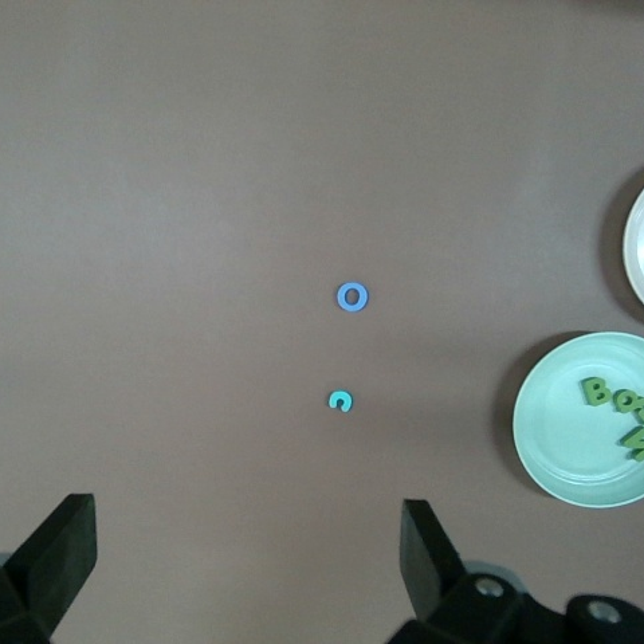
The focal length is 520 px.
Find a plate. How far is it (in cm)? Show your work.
Position in the image: (568, 436)
Opposite edges: (605, 333), (605, 506)
Size in the image = 506 − 333 = 173 px
True size ≈ 19.7 cm
Depth = focal length × true size ÷ size in the image = 520 × 19.7 ÷ 173 = 59.2 cm
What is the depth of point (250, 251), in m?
0.58
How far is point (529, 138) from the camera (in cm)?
56.4
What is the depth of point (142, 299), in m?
0.59
